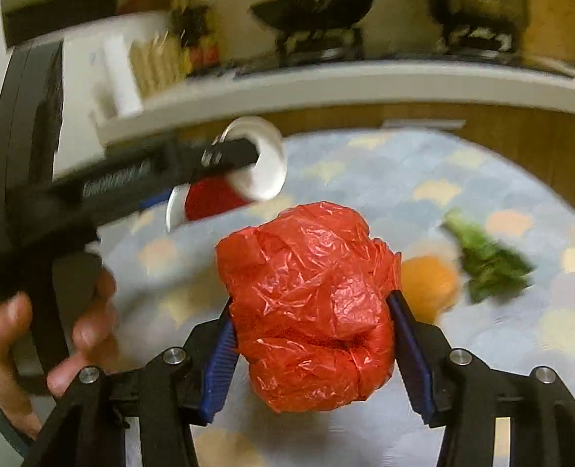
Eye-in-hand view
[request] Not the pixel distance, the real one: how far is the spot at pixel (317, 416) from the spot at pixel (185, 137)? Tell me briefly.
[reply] Looks like 0.548 metres.
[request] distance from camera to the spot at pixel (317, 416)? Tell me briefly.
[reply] Close to 0.174 metres.
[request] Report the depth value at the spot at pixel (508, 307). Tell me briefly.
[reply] Around 0.192 metres.
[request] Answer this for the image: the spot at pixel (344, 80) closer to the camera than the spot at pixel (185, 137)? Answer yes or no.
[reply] Yes
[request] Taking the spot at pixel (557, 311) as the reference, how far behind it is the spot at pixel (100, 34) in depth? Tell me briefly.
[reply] Roughly 0.353 metres.
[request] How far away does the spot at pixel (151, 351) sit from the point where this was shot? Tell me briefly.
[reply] It's 0.236 metres away.
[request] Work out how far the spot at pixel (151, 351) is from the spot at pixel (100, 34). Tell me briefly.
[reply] Somewhere around 0.743 metres.
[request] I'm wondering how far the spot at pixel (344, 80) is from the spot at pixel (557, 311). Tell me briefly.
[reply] Around 0.428 metres.
